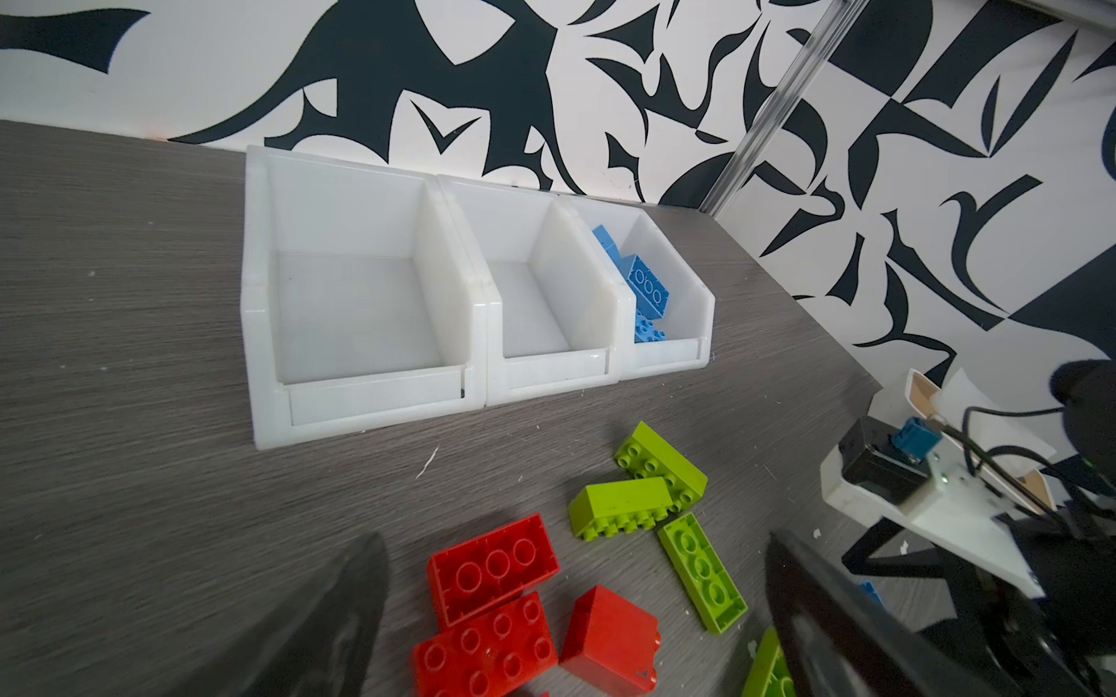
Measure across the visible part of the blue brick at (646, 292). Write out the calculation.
Actual size ≈ 7.0 cm
Edge pixels: (621, 262), (664, 314)
Size in the image = √((664 − 621)² + (314 − 262)²) = 67 px
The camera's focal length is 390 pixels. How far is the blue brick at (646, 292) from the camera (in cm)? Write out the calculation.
Depth = focal length × actual size / size in the image = 390 × 7.0 / 67 = 40.7 cm
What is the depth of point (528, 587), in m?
0.21
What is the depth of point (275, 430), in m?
0.20
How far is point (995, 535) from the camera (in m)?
0.21
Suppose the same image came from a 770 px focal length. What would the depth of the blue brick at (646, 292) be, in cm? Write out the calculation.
Depth = focal length × actual size / size in the image = 770 × 7.0 / 67 = 80.4 cm
